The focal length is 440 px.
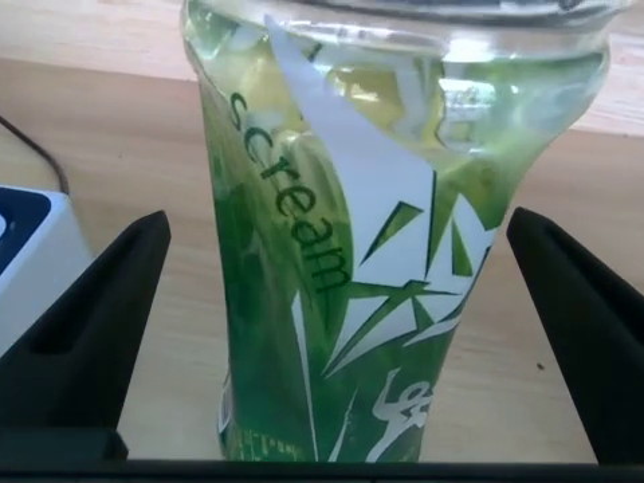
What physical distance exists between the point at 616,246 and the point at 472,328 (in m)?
0.128

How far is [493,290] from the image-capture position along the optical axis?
222 mm

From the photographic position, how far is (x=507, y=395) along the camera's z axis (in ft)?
0.578

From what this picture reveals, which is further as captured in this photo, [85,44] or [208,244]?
[85,44]

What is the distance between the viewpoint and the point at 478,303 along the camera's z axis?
213 millimetres

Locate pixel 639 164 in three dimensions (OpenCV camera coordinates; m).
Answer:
(0.246, -0.060, 0.346)

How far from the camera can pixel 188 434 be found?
0.152m

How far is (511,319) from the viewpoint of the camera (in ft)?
0.681

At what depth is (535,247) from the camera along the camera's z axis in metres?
0.110

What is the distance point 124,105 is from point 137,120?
0.104 ft

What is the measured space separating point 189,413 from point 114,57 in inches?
14.30

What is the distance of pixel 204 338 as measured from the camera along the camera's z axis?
0.603 ft

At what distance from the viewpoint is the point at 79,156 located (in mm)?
287

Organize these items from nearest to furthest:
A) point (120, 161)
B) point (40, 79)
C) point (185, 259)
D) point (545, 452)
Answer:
point (545, 452), point (185, 259), point (120, 161), point (40, 79)

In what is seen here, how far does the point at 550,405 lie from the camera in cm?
17.5

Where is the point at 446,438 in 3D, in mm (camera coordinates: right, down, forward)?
(45, 71, 160)

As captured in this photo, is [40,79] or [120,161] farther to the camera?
[40,79]

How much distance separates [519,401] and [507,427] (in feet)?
0.046

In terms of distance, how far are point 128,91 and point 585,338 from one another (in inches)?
15.15

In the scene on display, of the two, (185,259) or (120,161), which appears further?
(120,161)

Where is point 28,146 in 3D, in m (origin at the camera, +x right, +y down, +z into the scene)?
(-0.198, -0.064, 0.291)

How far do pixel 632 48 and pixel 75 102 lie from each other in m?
0.443

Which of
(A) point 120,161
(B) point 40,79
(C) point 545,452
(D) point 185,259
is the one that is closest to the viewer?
(C) point 545,452
